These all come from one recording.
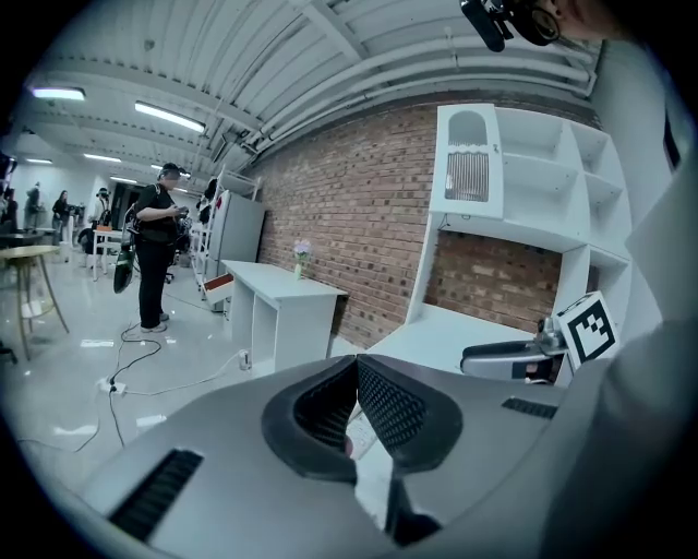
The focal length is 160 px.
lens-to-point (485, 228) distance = 621 millimeters
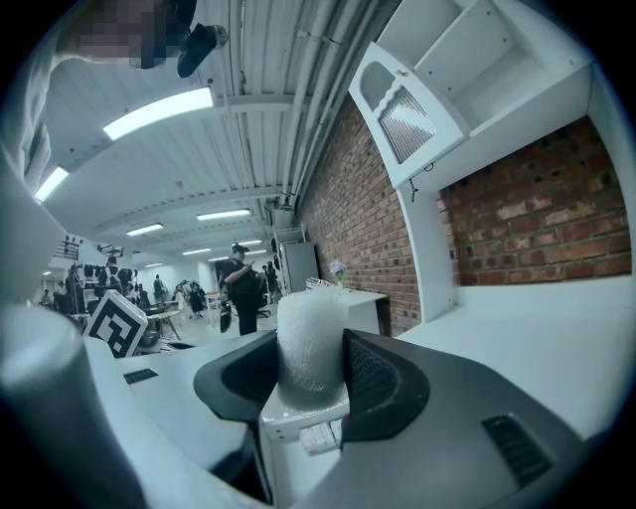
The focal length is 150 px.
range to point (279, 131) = 1673 millimeters
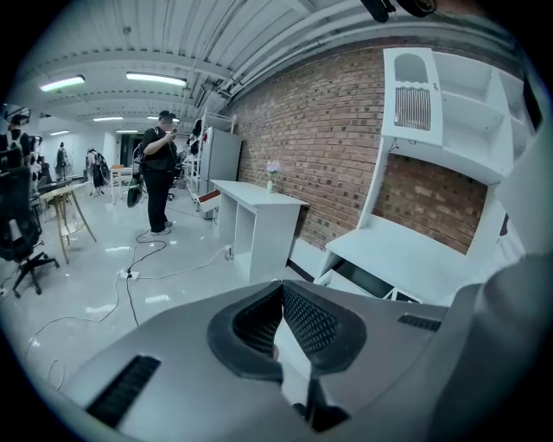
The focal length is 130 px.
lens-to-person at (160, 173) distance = 1168 millimeters
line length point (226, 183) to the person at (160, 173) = 820 millimeters
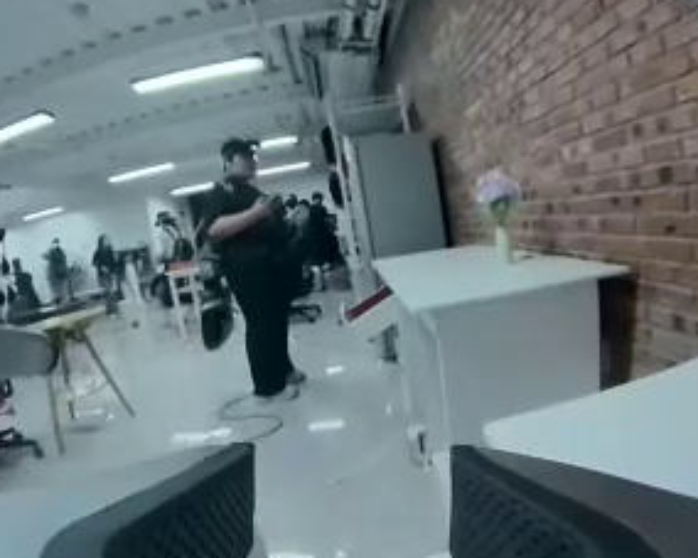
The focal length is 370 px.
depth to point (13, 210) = 3656 millimeters
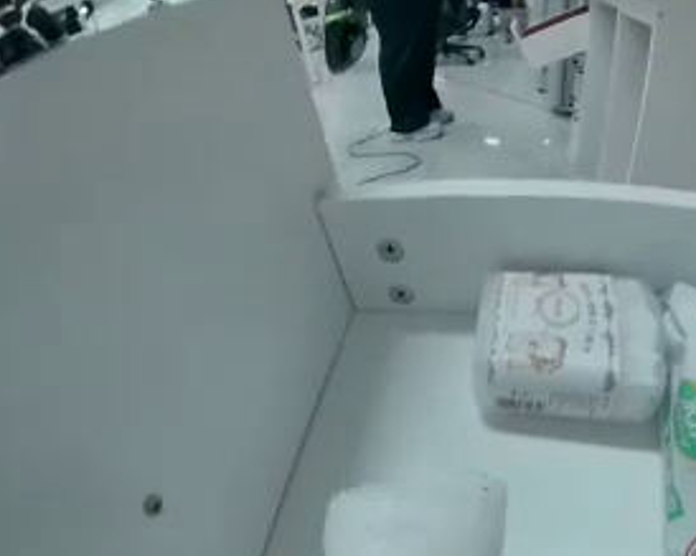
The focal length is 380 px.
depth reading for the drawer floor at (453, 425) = 173 millimeters
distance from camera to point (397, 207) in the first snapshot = 1054 millimeters
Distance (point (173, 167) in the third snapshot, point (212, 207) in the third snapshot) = 712 millimeters
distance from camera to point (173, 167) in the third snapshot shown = 1263 millimeters
